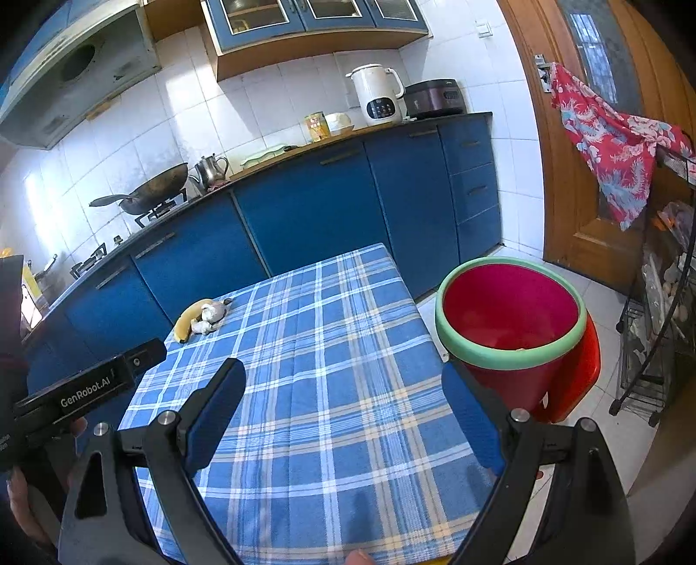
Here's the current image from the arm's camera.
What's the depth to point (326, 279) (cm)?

about 52.7 centimetres

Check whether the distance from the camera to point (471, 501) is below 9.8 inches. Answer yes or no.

yes

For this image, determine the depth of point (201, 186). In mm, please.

about 1000 millimetres

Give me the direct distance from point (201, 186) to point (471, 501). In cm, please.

about 129.4 centimetres

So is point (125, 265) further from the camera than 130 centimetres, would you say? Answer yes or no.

no

